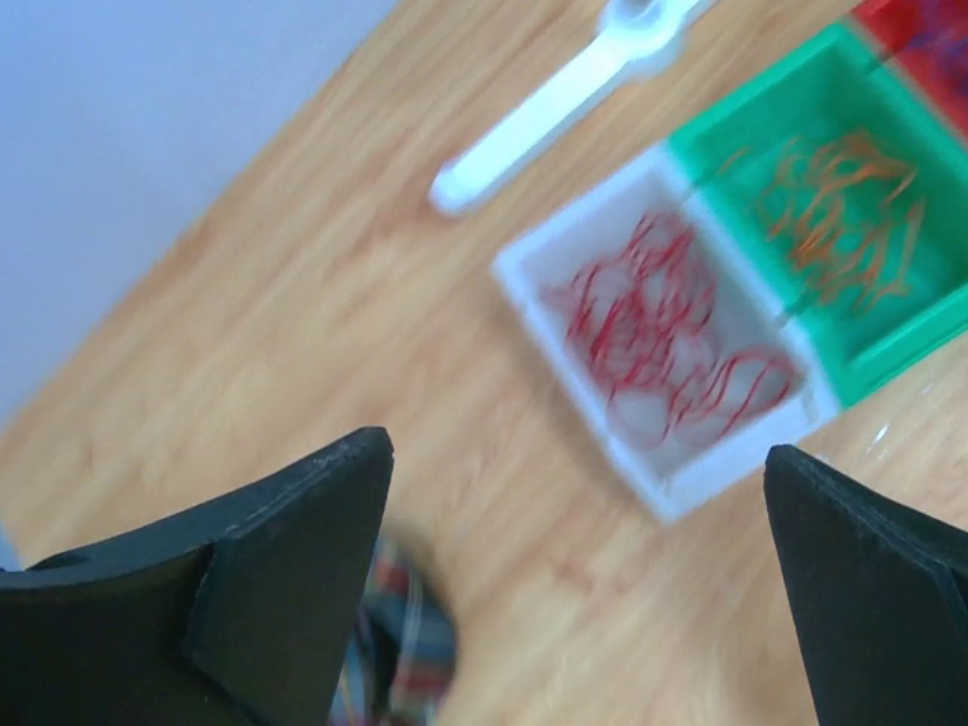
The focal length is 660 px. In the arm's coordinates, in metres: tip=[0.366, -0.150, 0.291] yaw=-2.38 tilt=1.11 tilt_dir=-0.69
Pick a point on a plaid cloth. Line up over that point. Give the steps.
Plaid cloth: pixel (400, 658)
Where the gripper would land: (679, 491)
Offset right in the picture ≈ -0.169 m
Offset up in the picture ≈ -0.100 m
Picture right, in the arm's axes = (cos(yaw), sin(yaw)) = (cos(-2.38), sin(-2.38)) = (-0.724, -0.690)
Picture up, in the arm's axes = (-sin(yaw), cos(yaw)) = (0.690, -0.724)
Move = offset right × picture right + offset up × picture up = -0.169 × (-0.724, -0.690) + (-0.100) × (0.690, -0.724) = (0.053, 0.189) m
New position = tip + move = (0.366, -0.150) + (0.053, 0.189) = (0.419, 0.039) m
Distance to move = √(0.053² + 0.189²) = 0.196 m
Already lined up (within 0.02 m)? 0.196 ≥ 0.02, so no
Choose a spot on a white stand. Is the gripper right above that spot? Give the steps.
White stand: pixel (636, 46)
Where the gripper would land: (679, 491)
Offset right in the picture ≈ -0.023 m
Offset up in the picture ≈ 0.297 m
Picture right, in the arm's axes = (cos(yaw), sin(yaw)) = (cos(-2.38), sin(-2.38)) = (-0.724, -0.690)
Picture up, in the arm's axes = (-sin(yaw), cos(yaw)) = (0.690, -0.724)
Move = offset right × picture right + offset up × picture up = -0.023 × (-0.724, -0.690) + 0.297 × (0.690, -0.724) = (0.222, -0.199) m
New position = tip + move = (0.366, -0.150) + (0.222, -0.199) = (0.588, -0.349) m
Distance to move = √(0.222² + (-0.199)²) = 0.298 m
Lined up (within 0.02 m)? 0.298 ≥ 0.02, so no
